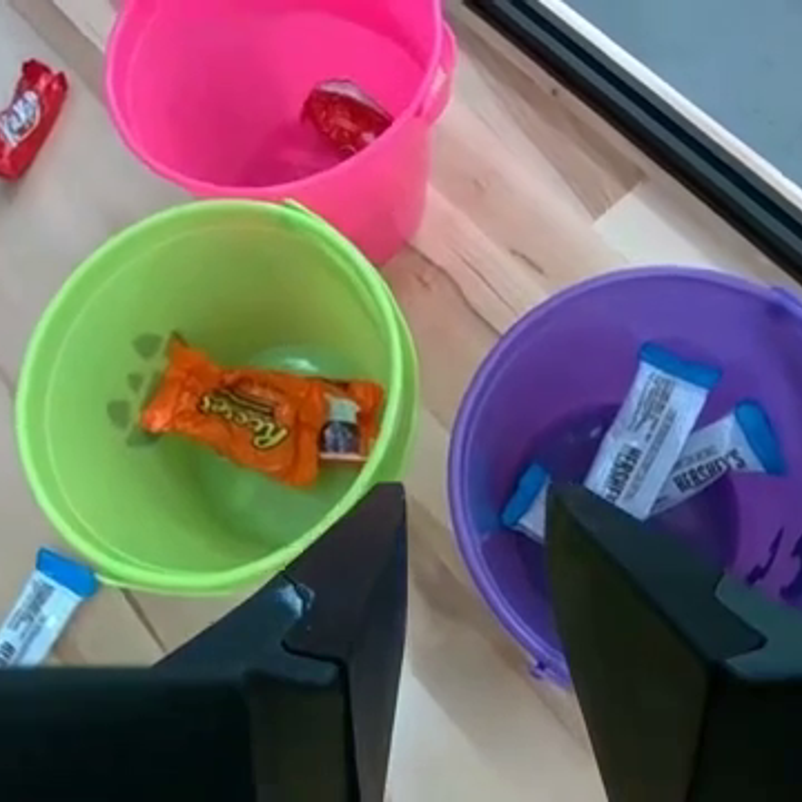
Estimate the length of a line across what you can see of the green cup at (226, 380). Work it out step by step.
Real size ≈ 14.5 cm
Edge pixels: (47, 515), (373, 270)
Apparent size = √((373 - 47)² + (515 - 270)²) = 408 px
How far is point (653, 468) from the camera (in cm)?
31.0
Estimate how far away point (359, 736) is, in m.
0.063
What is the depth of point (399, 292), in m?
0.392
